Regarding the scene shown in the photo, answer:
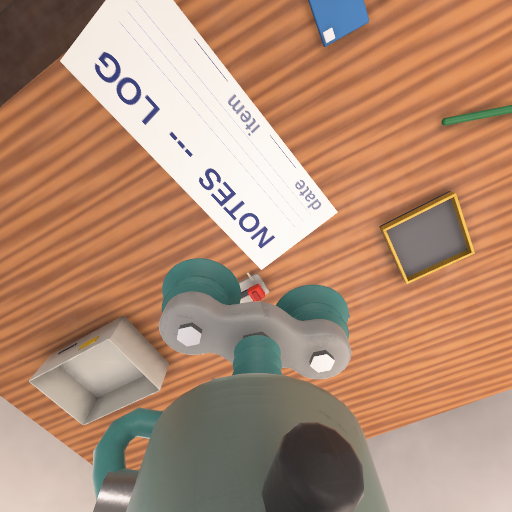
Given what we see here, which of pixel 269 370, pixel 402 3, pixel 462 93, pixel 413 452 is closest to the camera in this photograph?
pixel 269 370

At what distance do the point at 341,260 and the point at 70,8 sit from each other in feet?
3.993

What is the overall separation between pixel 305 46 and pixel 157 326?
580 millimetres

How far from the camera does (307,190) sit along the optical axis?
0.536 m

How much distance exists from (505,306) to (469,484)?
2.620 feet

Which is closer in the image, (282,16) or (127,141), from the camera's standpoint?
(282,16)

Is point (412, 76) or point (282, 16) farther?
point (412, 76)

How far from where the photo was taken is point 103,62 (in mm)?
456

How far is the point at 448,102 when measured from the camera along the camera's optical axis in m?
0.479

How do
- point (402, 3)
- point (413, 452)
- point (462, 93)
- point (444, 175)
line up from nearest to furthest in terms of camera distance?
point (402, 3) < point (462, 93) < point (444, 175) < point (413, 452)

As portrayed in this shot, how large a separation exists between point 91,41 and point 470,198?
65.6cm

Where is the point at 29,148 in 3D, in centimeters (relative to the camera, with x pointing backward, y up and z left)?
(-51.0, 17.8, 37.4)

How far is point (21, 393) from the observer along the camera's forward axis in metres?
0.754

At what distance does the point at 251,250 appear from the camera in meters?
0.586

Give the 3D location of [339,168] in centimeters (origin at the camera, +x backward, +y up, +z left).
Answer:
(-52.2, 14.8, -14.1)

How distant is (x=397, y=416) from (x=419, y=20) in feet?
2.720

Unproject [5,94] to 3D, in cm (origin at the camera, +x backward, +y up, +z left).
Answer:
(-113.4, 59.3, 92.0)

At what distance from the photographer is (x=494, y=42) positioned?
44.5cm

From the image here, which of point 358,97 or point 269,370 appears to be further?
point 358,97

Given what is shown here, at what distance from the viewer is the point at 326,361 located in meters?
0.110

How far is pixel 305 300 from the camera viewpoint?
0.126 m

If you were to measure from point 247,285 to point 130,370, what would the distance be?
359 mm

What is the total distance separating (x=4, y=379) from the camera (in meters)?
0.734
